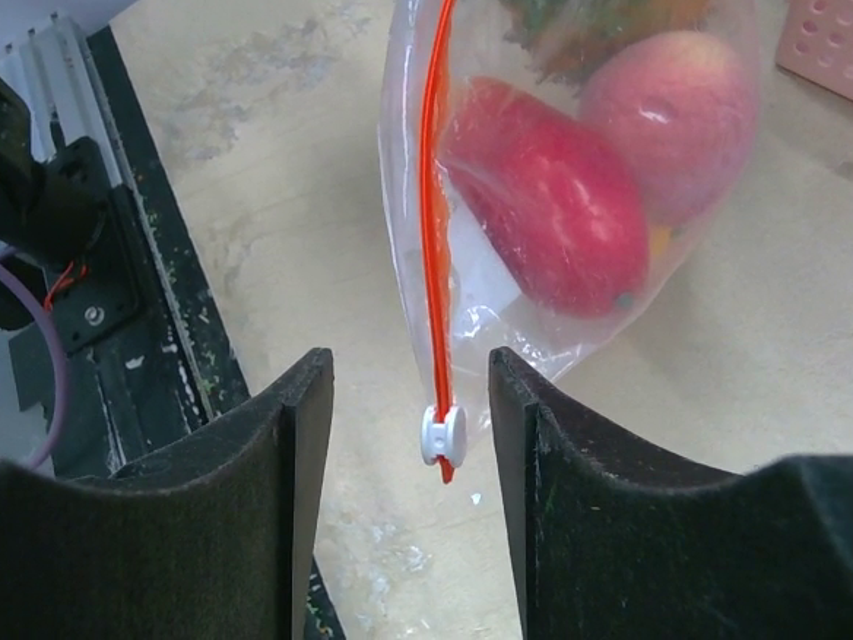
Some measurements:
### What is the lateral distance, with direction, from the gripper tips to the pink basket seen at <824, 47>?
right: 8.9 in

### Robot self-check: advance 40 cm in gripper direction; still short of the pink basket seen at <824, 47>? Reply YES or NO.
NO

